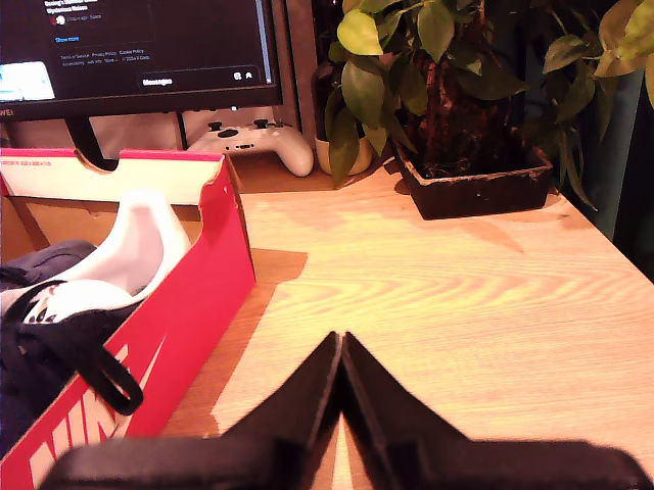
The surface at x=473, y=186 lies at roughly 17.0in from the camera.
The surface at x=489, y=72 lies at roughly 16.2in from the camera.
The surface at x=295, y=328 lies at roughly 13.0in from the camera.
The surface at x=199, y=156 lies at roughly 12.6in from the camera.
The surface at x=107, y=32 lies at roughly 16.5in from the camera.
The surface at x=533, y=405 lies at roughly 10.3in from the camera.
